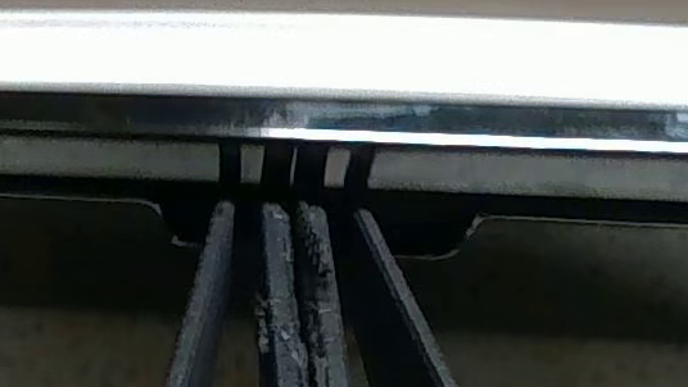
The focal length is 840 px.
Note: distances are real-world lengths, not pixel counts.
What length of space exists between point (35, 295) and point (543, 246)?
3.57 inches

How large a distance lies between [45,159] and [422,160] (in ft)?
0.166

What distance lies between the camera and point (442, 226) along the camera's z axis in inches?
4.85

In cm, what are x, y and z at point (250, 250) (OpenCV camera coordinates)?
(-1.4, 0.8, 11.8)

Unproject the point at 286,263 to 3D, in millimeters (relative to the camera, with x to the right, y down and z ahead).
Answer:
(-8, 9, 107)

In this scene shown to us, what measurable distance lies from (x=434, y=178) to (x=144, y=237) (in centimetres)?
4.6

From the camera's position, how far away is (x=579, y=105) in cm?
11.3

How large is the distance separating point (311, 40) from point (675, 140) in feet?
0.157

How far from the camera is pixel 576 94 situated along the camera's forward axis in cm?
11.4

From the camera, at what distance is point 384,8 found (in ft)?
0.389

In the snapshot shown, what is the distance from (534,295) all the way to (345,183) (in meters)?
0.047

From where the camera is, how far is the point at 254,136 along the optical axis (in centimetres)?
10.7

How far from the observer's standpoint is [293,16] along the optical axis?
11.7 cm

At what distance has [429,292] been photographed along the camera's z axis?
14.3 cm

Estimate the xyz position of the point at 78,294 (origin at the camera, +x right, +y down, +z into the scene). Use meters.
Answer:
(-0.050, 0.019, 0.151)

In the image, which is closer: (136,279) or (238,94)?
(238,94)

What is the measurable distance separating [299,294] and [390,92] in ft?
0.096

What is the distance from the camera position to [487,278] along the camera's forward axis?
13.9cm

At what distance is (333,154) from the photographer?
0.109m
